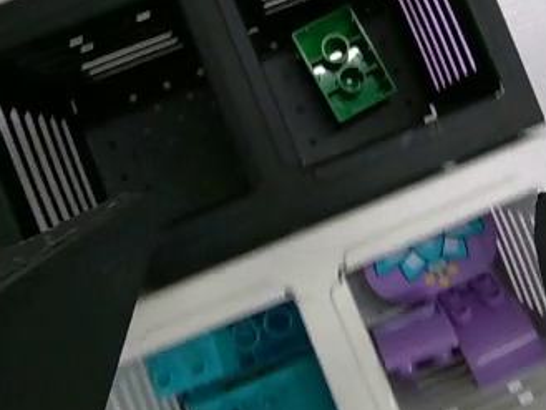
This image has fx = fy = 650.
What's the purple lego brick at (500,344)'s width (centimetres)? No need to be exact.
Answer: Looks like 3 cm.
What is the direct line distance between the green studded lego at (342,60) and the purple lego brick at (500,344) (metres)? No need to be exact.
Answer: Somewhere around 0.14 m.
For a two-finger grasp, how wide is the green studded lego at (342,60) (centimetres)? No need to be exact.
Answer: Somewhere near 3 cm.
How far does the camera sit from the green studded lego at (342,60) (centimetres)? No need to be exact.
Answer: It's roughly 30 cm from the lens.
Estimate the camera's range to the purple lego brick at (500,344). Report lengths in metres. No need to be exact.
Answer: It's about 0.27 m away.
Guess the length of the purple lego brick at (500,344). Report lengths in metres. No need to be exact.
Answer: 0.04 m, roughly.
